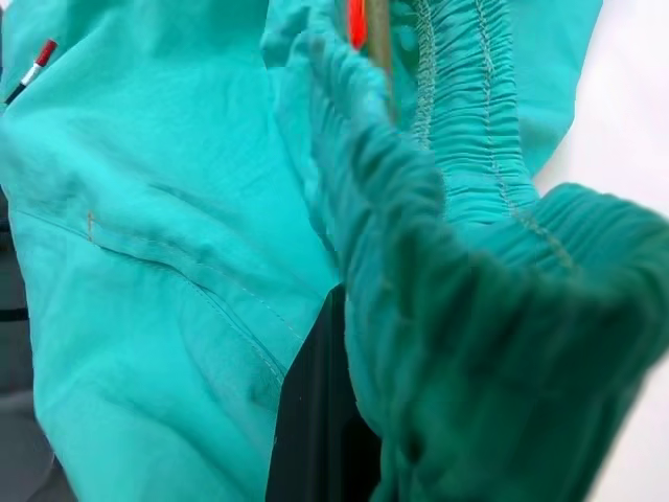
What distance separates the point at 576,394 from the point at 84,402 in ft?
0.385

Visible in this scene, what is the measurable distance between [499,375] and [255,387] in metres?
0.057

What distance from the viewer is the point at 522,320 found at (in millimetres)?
64

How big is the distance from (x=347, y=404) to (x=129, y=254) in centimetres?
8.6

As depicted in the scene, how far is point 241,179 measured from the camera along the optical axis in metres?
0.121

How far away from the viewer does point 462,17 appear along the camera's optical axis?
0.121 m

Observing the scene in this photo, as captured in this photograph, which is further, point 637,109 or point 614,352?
point 637,109

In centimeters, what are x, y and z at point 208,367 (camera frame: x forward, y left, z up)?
(10.3, 3.1, -3.0)

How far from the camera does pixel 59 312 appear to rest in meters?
0.122

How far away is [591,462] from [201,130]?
0.131 m

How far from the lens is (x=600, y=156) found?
0.210m

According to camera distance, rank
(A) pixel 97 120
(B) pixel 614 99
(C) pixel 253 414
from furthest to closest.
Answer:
(B) pixel 614 99
(A) pixel 97 120
(C) pixel 253 414

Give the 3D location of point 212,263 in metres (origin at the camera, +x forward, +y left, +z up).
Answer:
(0.109, 0.031, -0.003)

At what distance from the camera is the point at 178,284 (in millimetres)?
113

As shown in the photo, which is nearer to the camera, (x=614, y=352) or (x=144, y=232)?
(x=614, y=352)

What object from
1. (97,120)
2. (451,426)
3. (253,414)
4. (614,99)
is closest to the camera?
(451,426)

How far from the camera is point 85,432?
0.106 metres

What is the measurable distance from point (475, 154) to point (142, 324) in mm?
103

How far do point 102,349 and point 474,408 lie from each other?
10.1cm

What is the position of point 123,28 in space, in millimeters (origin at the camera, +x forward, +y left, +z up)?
(150, 77, 81)

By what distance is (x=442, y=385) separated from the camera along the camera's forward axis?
66 millimetres

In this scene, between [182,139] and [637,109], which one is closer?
[182,139]

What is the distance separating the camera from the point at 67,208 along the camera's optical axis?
13.3cm
